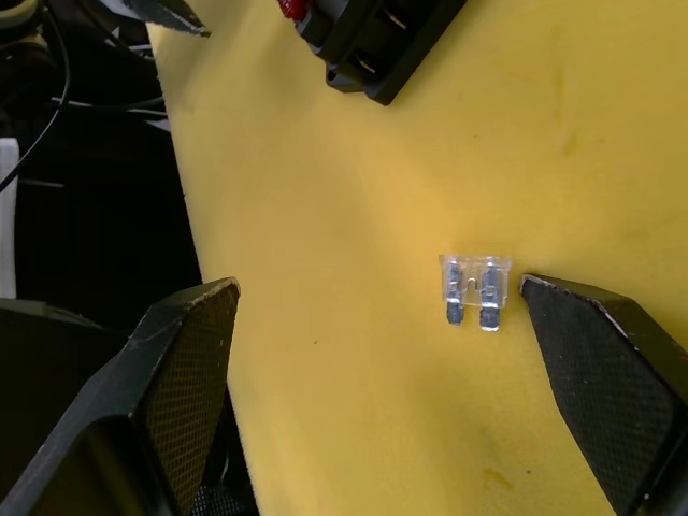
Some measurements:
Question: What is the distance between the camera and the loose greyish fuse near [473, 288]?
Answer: 0.104 meters.

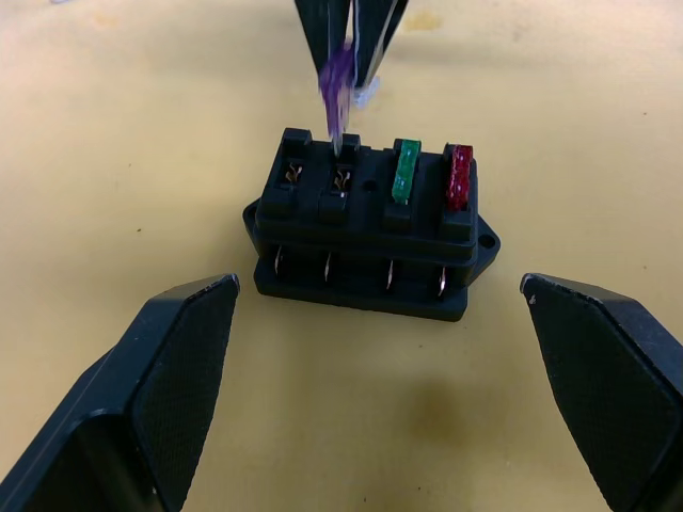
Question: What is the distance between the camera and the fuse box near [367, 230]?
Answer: 0.109 meters.

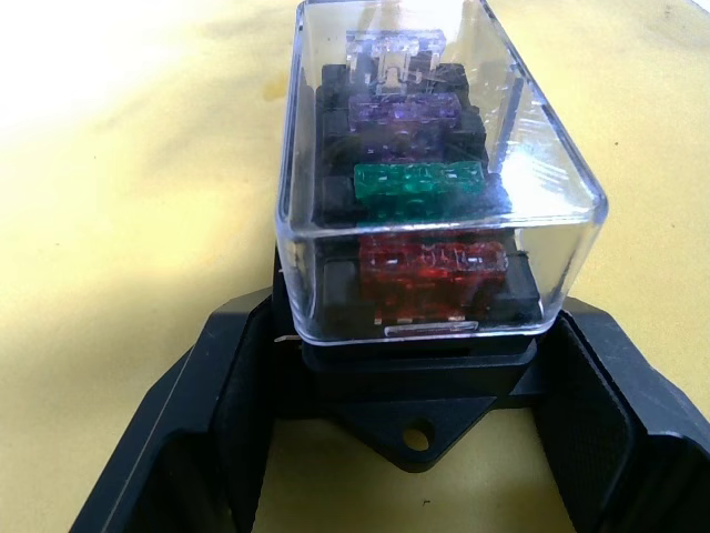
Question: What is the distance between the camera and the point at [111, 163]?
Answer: 0.145 meters.

